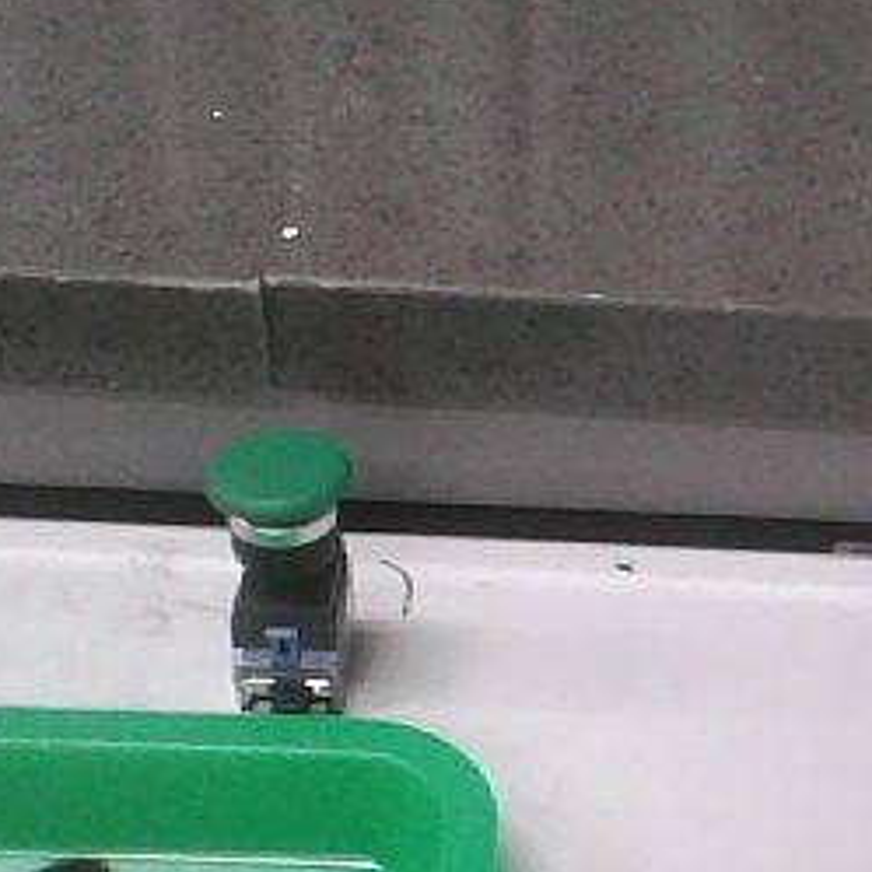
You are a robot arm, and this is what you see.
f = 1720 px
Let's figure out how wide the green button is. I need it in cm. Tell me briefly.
3.6 centimetres or so.
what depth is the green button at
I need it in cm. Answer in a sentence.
The green button sits about 45.6 centimetres away.
